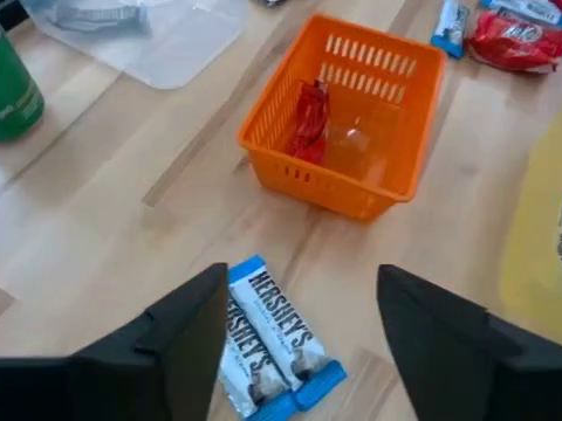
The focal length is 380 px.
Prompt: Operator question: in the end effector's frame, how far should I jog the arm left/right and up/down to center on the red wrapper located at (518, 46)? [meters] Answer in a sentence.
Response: The alignment correction needed for the red wrapper located at (518, 46) in the gripper frame is 0.227 meters right and 0.084 meters up.

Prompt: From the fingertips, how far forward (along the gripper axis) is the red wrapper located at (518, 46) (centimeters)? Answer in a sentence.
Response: The forward distance from the fingertips along the gripper's pointing direction to the red wrapper located at (518, 46) is 29.8 centimeters.

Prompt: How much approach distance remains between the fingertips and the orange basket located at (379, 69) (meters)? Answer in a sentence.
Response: Measured along the approach axis, the fingertips are short of the orange basket located at (379, 69) by 0.243 meters.

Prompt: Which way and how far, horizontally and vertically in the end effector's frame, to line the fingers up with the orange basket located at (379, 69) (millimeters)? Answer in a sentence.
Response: The alignment correction needed for the orange basket located at (379, 69) in gripper coordinates is 81 millimeters right and 61 millimeters up.

